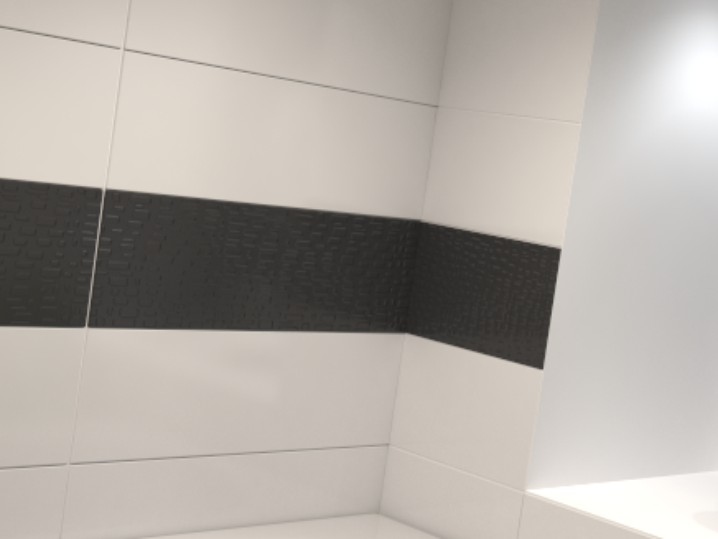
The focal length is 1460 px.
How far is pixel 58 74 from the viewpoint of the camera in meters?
2.86

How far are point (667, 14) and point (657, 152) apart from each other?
0.33 meters

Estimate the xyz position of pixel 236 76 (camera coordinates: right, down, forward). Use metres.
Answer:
(-0.26, -0.41, 3.13)

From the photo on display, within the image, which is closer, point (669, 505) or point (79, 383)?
point (79, 383)

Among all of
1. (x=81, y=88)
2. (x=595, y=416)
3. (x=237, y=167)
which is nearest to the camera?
(x=81, y=88)

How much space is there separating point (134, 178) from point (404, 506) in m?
1.10

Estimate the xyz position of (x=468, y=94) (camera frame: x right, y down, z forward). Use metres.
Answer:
(0.26, -0.42, 3.47)

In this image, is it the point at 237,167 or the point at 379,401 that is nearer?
the point at 237,167

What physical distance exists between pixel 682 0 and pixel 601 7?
30 centimetres

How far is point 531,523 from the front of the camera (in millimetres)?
3272

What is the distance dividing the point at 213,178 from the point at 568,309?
0.85 m

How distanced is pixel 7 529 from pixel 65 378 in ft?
1.03

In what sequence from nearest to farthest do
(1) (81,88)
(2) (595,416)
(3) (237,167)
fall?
(1) (81,88) → (3) (237,167) → (2) (595,416)

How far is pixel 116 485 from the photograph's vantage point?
3.10 m

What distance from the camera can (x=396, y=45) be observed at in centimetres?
343

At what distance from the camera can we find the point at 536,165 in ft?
10.9

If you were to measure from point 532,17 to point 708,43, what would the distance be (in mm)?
483

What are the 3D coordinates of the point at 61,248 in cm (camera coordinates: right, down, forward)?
(-58, -4, 292)

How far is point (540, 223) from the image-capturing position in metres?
3.29

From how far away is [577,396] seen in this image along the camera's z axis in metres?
3.37

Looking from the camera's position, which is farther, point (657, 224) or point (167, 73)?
point (657, 224)

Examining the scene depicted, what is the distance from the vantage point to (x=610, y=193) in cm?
333

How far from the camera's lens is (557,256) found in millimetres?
3249
